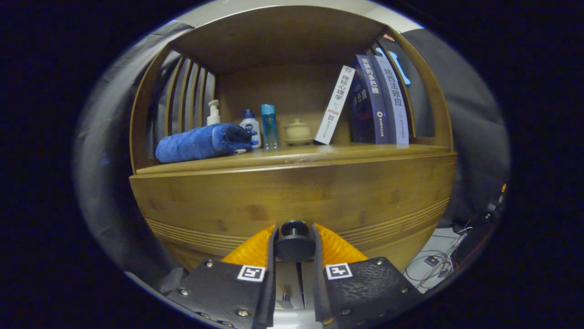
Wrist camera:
(1) Distance of the cream lidded pot at pixel (298, 131) from camera < 75 centimeters? Format: JSON
Solution: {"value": true}
(2) Which of the white book at pixel (335, 106) or the slim blue bottle at pixel (269, 125) is the shorter distance from the camera? Format: JSON
Solution: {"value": "white book"}
(3) What is the Euclidean distance between the blue cap at pixel (248, 114) and the slim blue bottle at pixel (269, 125), in centimetres? Format: JSON
Solution: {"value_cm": 8.1}
(4) Check whether the distance from the camera to the blue cap at pixel (248, 114) is below 60 centimeters. Format: JSON
Solution: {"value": true}
(5) Compared with the white pump bottle at pixel (213, 112), is the spot at (400, 172) closer to the camera? Format: JSON
Solution: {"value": true}
(6) Range to the drawer at pixel (292, 196), in centimetres? Format: JSON
Solution: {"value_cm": 13.5}
(7) Is the rolled blue towel at pixel (203, 142) out past 50 centimeters from the camera? Format: JSON
Solution: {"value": false}
